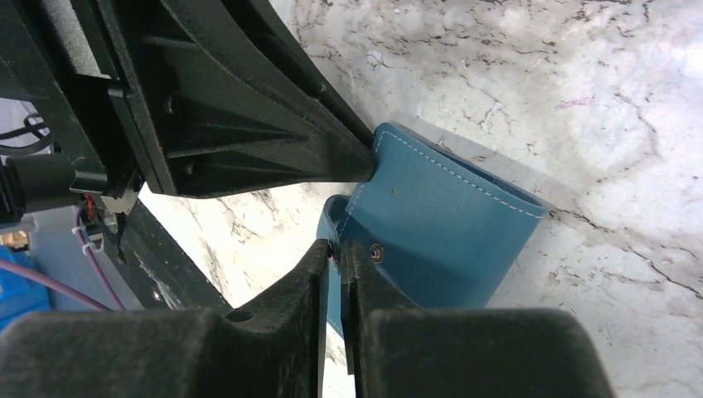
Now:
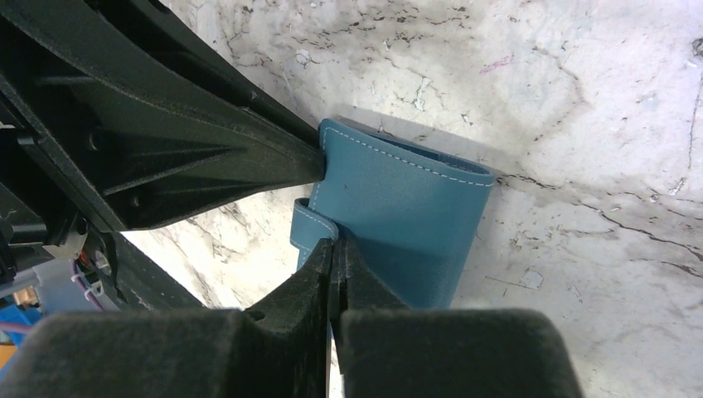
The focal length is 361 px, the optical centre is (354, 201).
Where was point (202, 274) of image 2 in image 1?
[214, 250]
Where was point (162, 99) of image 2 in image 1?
[255, 74]
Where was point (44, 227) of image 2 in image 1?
[105, 178]
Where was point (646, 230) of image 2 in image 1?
[693, 288]
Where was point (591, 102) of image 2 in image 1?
[664, 156]
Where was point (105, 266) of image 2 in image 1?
[113, 224]
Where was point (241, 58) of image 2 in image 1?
[309, 47]
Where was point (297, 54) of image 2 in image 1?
[368, 54]
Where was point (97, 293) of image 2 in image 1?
[95, 250]
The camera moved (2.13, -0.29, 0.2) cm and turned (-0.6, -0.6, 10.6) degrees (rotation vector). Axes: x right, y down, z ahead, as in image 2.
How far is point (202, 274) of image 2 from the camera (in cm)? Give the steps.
Same point in image 1: (214, 250)
Lens distortion: small
With the camera's turn undone = (214, 250) rotated by (0.6, 0.6, -10.6) degrees = (230, 270)
Parallax in x = 230 − 202 = 28 px
Pixels from centre = 230 − 354 = -124 px
Depth = (focal length × move right − pixels from centre × move ahead) ÷ parallax = (361 × 2.13 − (-124) × 0.2) ÷ 28 = (768.93 − (-24.8)) ÷ 28 = 793.73 ÷ 28 = 28.3 cm
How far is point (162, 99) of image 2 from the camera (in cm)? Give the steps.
Same point in image 1: (255, 74)
Lens distortion: small
With the camera's turn undone = (255, 74) rotated by (0.6, 0.6, -10.6) degrees = (237, 90)
Parallax in x = 237 − 162 = 75 px
Pixels from centre = 237 − 354 = -117 px
Depth = (focal length × move right − pixels from centre × move ahead) ÷ parallax = (361 × 2.13 − (-117) × 0.2) ÷ 75 = (768.93 − (-23.4)) ÷ 75 = 792.33 ÷ 75 = 10.6 cm
